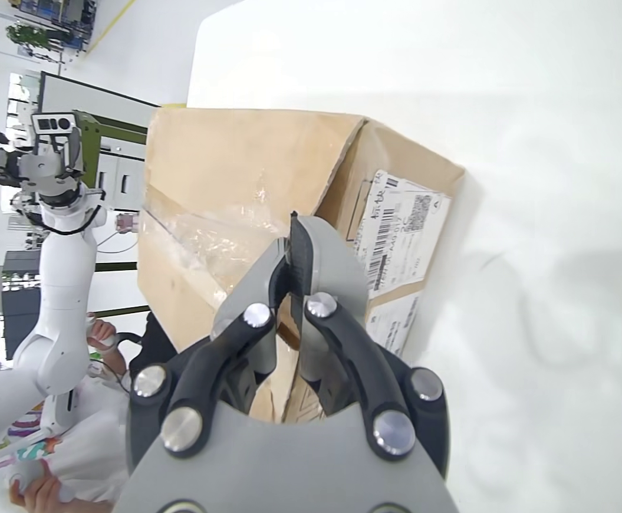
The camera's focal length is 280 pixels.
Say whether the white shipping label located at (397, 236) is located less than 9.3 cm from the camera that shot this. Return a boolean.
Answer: false
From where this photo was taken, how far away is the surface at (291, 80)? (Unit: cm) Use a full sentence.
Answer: In camera coordinates, the surface at (291, 80) has a depth of 37.5 cm.
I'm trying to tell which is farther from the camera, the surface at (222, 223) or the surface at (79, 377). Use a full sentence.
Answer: Between the surface at (222, 223) and the surface at (79, 377), the object deeper in the scene is the surface at (79, 377).
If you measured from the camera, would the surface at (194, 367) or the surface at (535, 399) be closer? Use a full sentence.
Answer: The nearer to the camera, of the surface at (194, 367) and the surface at (535, 399), is the surface at (194, 367).
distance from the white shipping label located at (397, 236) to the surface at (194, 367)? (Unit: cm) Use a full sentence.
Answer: The distance from the white shipping label located at (397, 236) to the surface at (194, 367) is 15.7 cm.
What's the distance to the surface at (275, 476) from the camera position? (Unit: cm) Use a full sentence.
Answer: The surface at (275, 476) is at a depth of 5.1 cm.
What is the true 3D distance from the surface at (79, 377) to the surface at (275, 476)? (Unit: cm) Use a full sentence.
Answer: The segment joining the surface at (79, 377) and the surface at (275, 476) has a length of 70.6 cm.
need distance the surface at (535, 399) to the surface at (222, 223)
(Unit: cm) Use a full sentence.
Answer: The surface at (535, 399) and the surface at (222, 223) are 27.3 cm apart.
